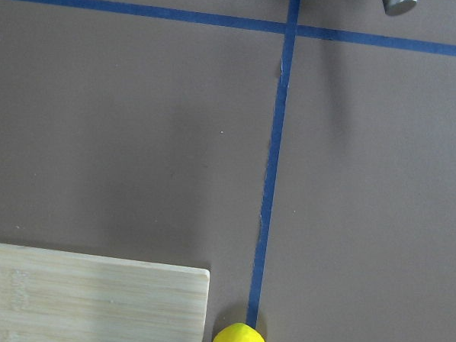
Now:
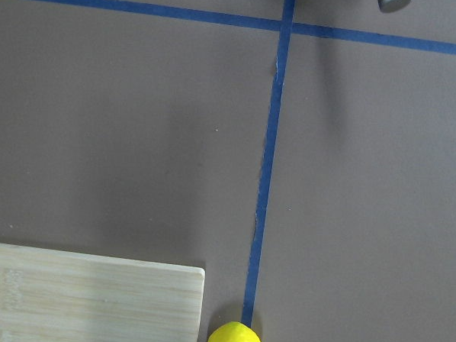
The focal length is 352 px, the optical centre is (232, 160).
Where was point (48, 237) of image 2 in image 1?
[54, 238]
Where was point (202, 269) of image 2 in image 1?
[207, 271]
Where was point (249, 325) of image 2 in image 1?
[254, 326]
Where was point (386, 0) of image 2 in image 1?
[391, 3]
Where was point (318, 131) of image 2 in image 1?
[323, 133]
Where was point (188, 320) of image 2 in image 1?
[193, 321]
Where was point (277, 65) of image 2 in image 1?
[282, 67]
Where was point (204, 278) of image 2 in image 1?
[209, 279]
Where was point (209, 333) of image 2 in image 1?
[214, 335]
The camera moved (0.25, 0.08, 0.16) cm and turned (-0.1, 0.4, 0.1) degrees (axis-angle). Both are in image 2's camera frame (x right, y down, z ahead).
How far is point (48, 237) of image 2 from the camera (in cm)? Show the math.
Same point in image 1: (54, 238)
Lens distortion: small
Corrected for the turn = (54, 238) rotated by (0.1, -0.4, -0.1) degrees = (51, 238)
Disparity in x = 51 - 48 = 3 px, too small to triangulate
Estimated depth ≈ 33.5 cm
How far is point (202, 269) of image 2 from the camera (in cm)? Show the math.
Same point in image 1: (207, 271)
Lens distortion: small
Corrected for the turn = (207, 271) rotated by (0.1, -0.4, -0.1) degrees = (205, 270)
Disparity in x = 205 - 202 = 3 px, too small to triangulate
Estimated depth ≈ 33.0 cm
